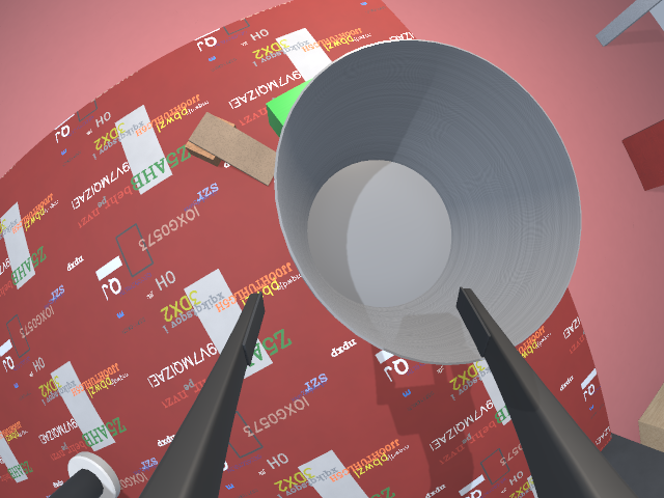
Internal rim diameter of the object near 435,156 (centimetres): 23.5 cm
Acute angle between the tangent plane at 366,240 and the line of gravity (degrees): 90°
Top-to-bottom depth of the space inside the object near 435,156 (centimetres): 20.4 cm
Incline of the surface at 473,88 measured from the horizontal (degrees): 88°
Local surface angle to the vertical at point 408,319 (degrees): 11°
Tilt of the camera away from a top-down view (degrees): 9°
